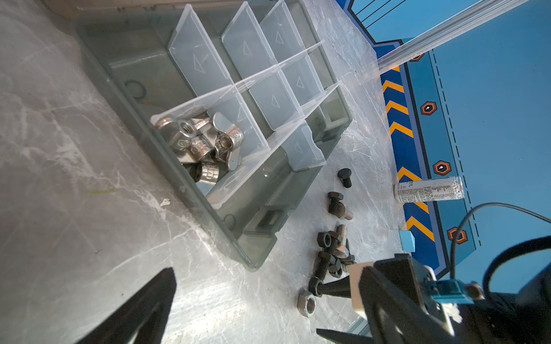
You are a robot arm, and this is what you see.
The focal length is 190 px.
Operator: Tell me how far it is between the can at (428, 189) and the silver wing nuts at (199, 142). Give it in centimetres. Reply in plain English.
Robot: The distance of the can at (428, 189) from the silver wing nuts at (199, 142) is about 61.1 cm.
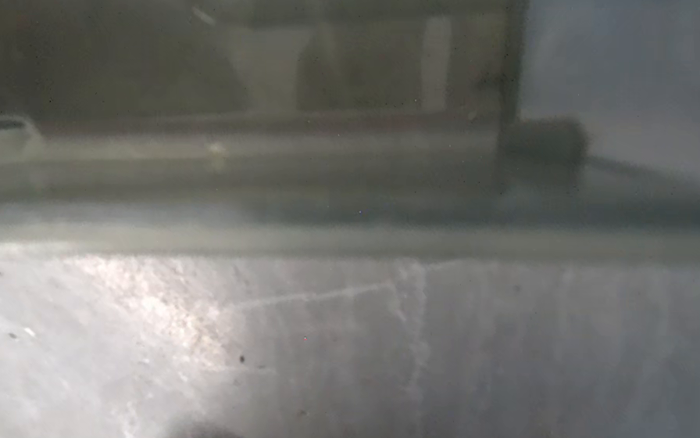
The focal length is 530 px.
Operator: Tell me how far it is between the organiser box at (19, 38) and the point at (70, 20). Give it in centimetres. Reply in plain English.
Robot: The distance of the organiser box at (19, 38) from the point at (70, 20) is about 0.9 cm.
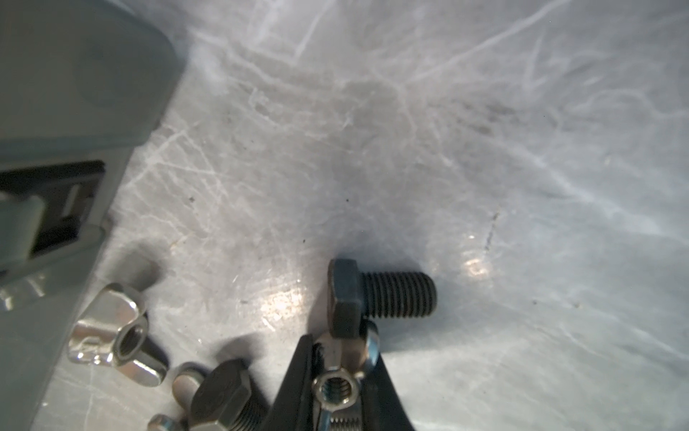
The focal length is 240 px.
Operator: Tell me how far it is between the point at (605, 76) and the point at (88, 308). Give it in centimetres. Reply in plain English.
Robot: The distance of the point at (605, 76) from the point at (88, 308) is about 17.8 cm.
